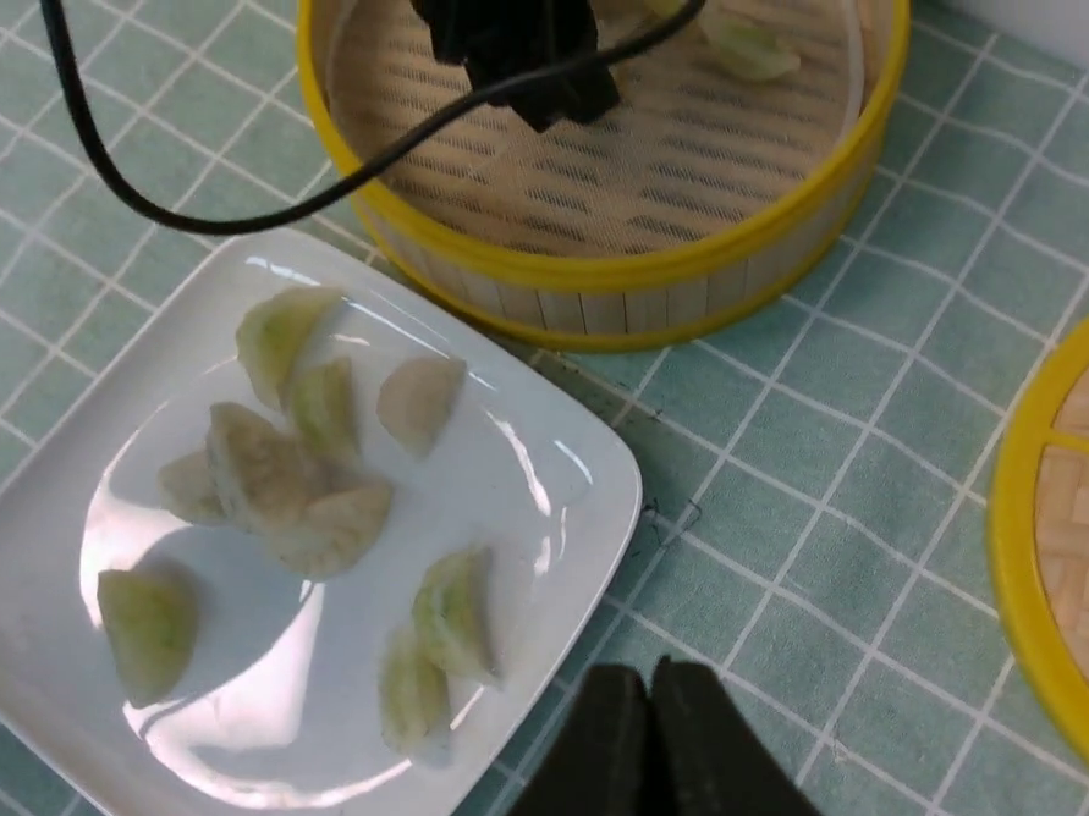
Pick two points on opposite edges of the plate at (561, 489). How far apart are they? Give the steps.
Real size: about 24.5 cm
Edge pixels: (100, 811), (481, 335)
Size in pixels = sqrt((481 - 100)^2 + (811 - 335)^2) = 610 px
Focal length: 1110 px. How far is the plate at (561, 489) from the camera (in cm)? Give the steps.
Distance = focal length * real size / size in pixels = 1110 * 24.5 / 610 = 44.6 cm
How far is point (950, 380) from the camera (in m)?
0.476
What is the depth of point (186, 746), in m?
0.454
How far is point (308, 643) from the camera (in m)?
0.462
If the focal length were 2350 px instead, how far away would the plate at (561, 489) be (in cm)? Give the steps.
Distance = focal length * real size / size in pixels = 2350 * 24.5 / 610 = 94.4 cm
